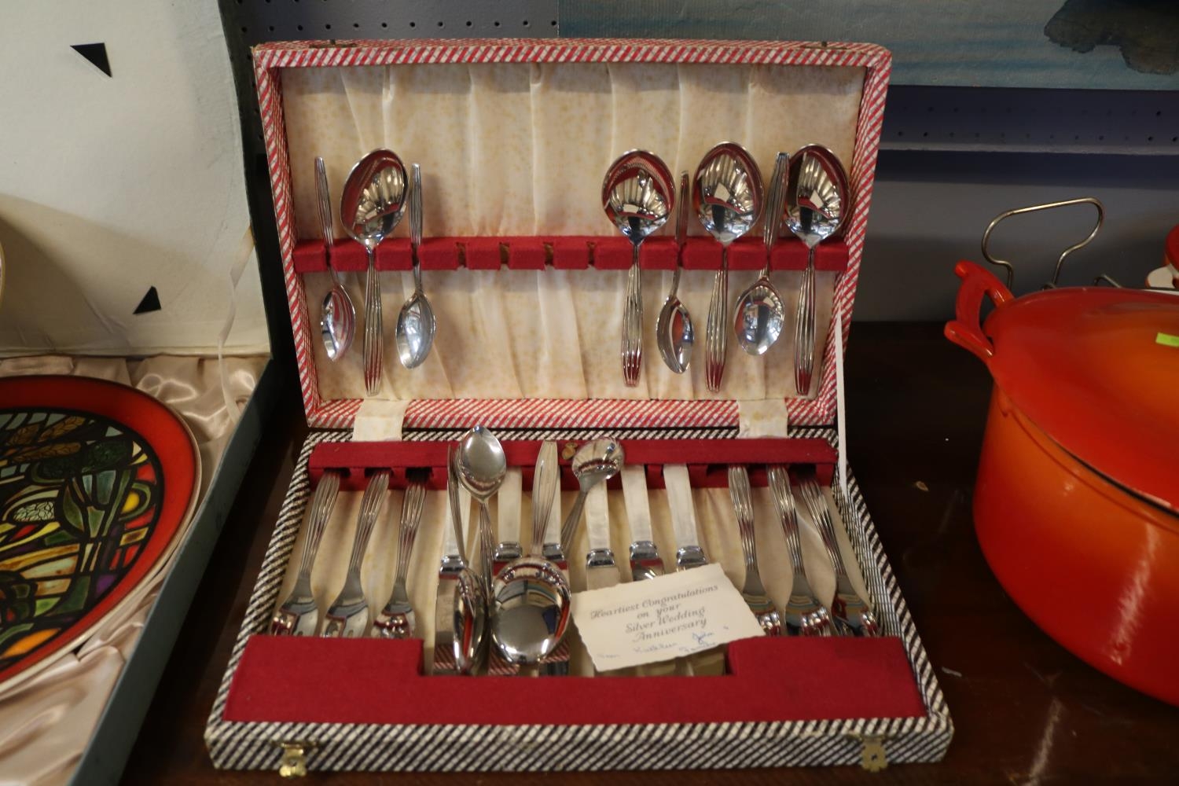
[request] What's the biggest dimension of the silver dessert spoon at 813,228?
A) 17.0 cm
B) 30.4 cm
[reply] A) 17.0 cm
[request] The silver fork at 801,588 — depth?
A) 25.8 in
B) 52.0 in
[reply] A) 25.8 in
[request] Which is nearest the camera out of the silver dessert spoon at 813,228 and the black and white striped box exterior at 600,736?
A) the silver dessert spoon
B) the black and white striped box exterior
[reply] B) the black and white striped box exterior
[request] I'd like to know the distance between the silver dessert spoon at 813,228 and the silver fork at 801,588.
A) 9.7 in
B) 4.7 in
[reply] A) 9.7 in
